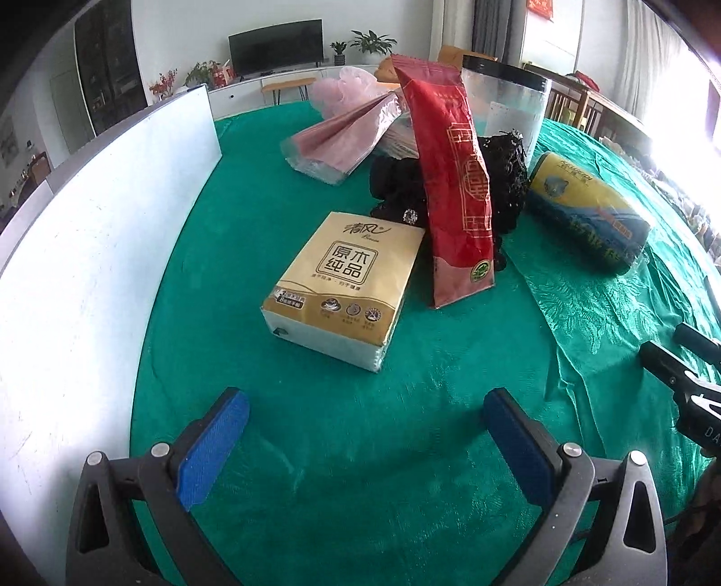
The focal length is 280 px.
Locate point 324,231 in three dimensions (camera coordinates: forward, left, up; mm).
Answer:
(148, 22, 43)

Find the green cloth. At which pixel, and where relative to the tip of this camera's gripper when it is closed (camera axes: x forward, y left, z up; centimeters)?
[406,451], offset (-2.4, -1.8, -2.5)

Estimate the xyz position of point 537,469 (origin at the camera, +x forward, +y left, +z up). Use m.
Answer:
(0.063, -0.052, -0.048)

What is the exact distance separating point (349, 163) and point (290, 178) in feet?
0.202

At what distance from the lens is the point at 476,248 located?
130mm

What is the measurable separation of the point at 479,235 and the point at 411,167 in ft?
0.203

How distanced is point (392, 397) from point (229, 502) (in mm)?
90

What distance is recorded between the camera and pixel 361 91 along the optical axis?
25.1 centimetres

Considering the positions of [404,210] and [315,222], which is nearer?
[404,210]

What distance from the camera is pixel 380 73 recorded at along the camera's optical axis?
1.486 meters

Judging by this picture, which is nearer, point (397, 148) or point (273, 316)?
point (273, 316)

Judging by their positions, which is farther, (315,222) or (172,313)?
(315,222)

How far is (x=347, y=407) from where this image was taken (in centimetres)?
11.9

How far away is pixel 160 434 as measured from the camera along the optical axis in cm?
10.4

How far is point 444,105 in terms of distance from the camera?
0.104 m

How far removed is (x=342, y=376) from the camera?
0.127 metres

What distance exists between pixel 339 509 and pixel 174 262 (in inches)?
7.78

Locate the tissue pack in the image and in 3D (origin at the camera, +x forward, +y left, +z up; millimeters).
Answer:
(345,289), at (124, 9, 9)

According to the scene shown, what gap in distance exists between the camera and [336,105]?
0.857ft
